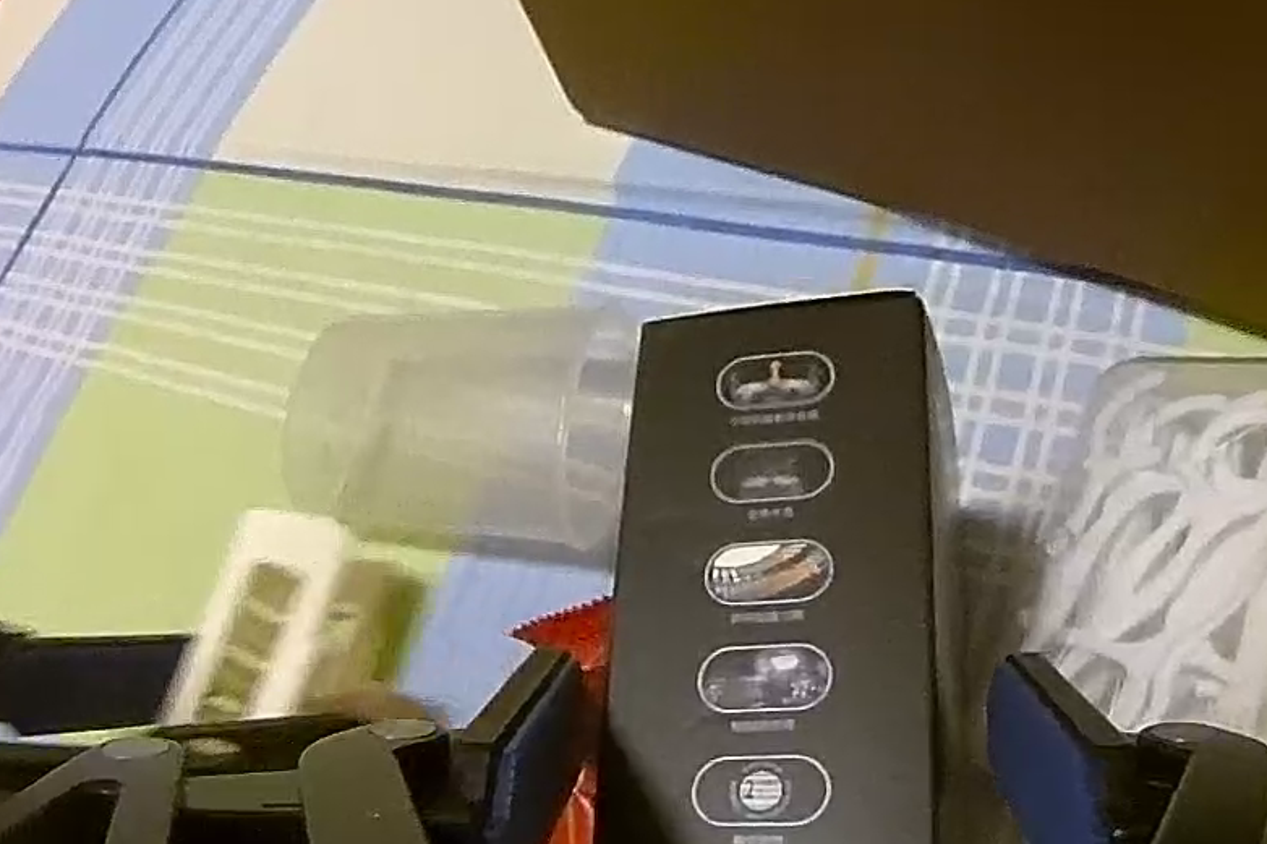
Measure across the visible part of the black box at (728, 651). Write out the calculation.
Actual size: about 4.3 cm
Edges: (613, 650), (943, 654)
Apparent size = sqrt((943 - 613)^2 + (654 - 650)^2) = 330 px
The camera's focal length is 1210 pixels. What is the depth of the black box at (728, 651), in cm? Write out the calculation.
Distance from the camera = focal length * actual size / apparent size = 1210 * 4.3 / 330 = 15.8 cm
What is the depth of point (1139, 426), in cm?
21.5
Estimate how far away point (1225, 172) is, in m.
0.21
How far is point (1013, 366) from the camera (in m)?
0.26
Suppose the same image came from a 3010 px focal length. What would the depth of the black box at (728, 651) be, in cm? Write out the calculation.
Distance from the camera = focal length * actual size / apparent size = 3010 * 4.3 / 330 = 39.2 cm
